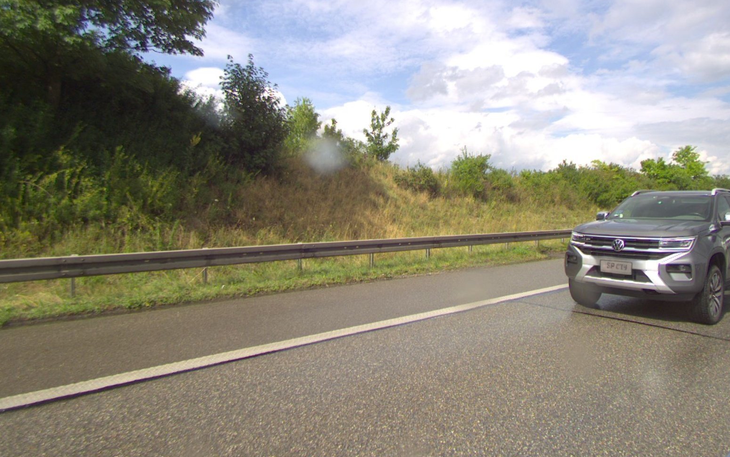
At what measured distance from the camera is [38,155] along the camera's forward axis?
1051 centimetres

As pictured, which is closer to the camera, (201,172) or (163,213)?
(163,213)

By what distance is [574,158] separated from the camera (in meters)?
37.2

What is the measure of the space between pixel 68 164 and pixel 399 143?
18359mm

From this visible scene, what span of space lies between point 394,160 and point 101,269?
1945cm

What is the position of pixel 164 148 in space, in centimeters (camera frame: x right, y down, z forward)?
(-575, -222, 1355)

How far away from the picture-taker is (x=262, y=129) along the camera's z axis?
1510 cm

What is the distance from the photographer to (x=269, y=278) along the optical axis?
905 cm

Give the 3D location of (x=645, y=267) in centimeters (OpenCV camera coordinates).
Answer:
(392, 52, 646)

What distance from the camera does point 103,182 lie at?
11.4 metres

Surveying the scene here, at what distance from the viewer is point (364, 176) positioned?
2082 centimetres

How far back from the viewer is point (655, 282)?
6015mm

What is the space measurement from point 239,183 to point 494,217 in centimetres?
1507

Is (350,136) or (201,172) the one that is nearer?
(201,172)

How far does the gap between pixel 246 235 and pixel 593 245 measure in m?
8.75

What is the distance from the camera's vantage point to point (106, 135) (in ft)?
42.2

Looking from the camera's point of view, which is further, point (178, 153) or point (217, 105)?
point (217, 105)

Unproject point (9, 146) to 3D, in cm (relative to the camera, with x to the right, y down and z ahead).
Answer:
(-780, -174, 1048)

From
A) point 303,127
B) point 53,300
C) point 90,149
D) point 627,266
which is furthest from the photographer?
point 303,127

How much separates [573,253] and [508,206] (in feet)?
68.4

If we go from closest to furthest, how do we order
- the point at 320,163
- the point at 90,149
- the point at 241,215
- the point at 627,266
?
the point at 627,266 < the point at 90,149 < the point at 241,215 < the point at 320,163

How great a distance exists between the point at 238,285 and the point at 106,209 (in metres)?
4.62

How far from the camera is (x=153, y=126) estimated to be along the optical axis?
13.8 m
